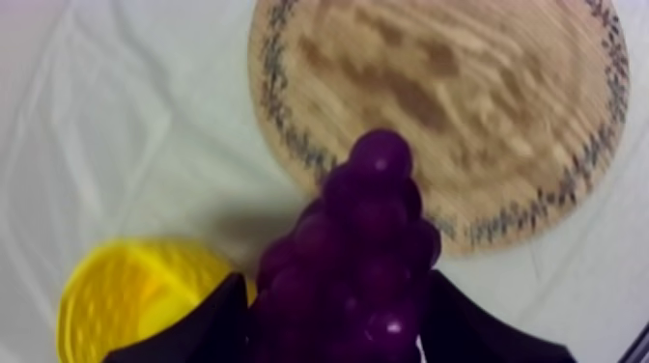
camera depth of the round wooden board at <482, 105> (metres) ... 0.266
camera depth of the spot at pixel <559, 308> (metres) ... 0.268
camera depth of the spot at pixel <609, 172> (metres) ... 0.246
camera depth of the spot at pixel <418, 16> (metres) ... 0.268
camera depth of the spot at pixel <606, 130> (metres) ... 0.243
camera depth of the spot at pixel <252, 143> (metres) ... 0.308
